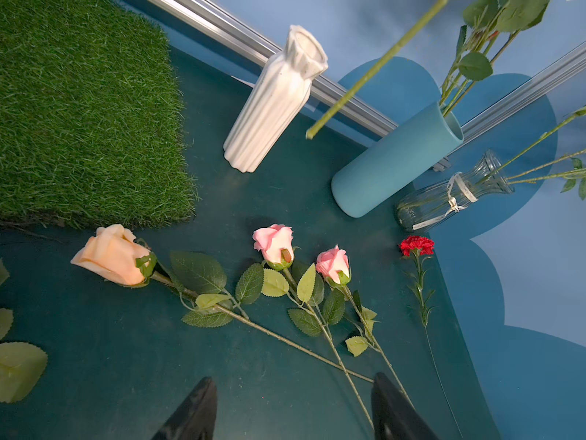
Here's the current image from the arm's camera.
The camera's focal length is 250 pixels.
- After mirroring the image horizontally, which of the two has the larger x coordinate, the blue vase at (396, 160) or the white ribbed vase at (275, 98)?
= the white ribbed vase
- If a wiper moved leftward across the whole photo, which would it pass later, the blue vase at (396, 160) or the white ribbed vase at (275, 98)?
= the white ribbed vase
